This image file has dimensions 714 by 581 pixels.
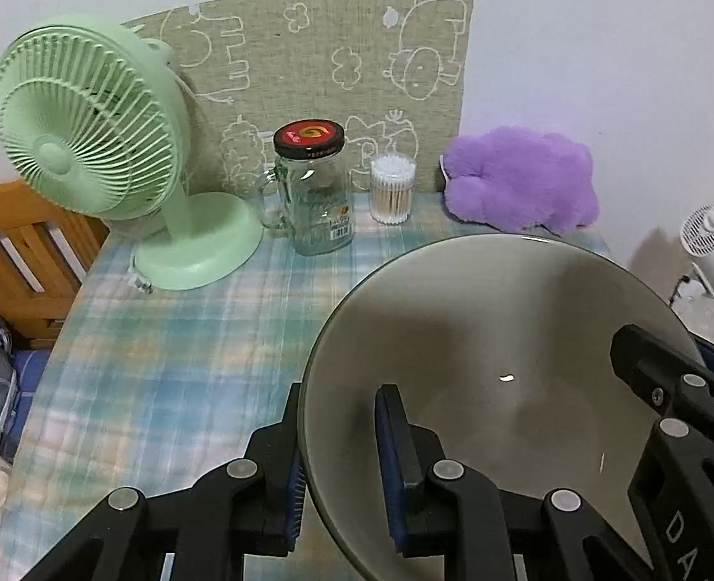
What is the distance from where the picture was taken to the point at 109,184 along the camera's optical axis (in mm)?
265

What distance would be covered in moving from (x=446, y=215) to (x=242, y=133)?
0.943 feet

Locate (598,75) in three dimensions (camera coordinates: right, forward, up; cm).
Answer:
(32.7, 39.3, 28.7)

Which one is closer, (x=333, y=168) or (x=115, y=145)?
(x=115, y=145)

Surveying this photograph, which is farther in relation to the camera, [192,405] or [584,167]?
[584,167]

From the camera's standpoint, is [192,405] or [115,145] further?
[192,405]

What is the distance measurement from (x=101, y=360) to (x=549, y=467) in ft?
1.339

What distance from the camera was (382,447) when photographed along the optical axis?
0.091 meters

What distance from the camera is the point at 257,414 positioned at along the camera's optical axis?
31.6 centimetres

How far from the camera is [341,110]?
1.475 feet

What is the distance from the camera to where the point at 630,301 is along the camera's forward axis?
0.114 meters

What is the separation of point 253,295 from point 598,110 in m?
0.524

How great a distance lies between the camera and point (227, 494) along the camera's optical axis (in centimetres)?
6.5

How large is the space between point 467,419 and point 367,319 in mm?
63

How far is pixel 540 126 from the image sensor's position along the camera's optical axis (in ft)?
1.509

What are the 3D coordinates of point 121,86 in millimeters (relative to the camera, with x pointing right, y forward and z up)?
(-163, 208, 144)

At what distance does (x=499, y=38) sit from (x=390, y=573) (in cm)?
50.1

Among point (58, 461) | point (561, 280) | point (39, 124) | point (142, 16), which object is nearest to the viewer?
point (561, 280)

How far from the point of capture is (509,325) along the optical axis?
143 mm

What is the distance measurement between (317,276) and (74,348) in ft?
0.968

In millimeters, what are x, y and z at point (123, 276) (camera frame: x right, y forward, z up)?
(-294, 429, 18)

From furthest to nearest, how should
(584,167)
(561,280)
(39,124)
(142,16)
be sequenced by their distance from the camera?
(584,167)
(142,16)
(39,124)
(561,280)

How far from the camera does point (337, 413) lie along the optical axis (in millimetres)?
99
